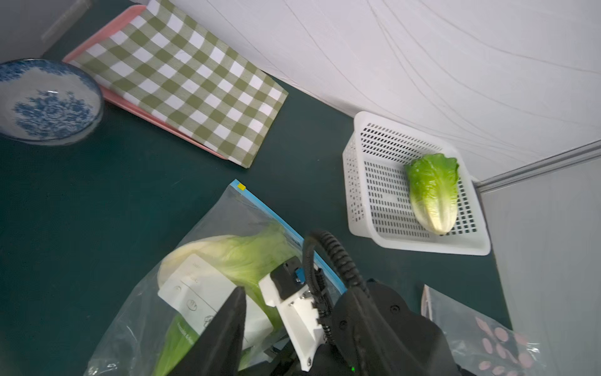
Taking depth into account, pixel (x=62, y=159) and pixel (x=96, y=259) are 145mm apart.
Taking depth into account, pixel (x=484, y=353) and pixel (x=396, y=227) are 304mm apart.
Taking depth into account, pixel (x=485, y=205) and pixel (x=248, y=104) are 887mm apart.
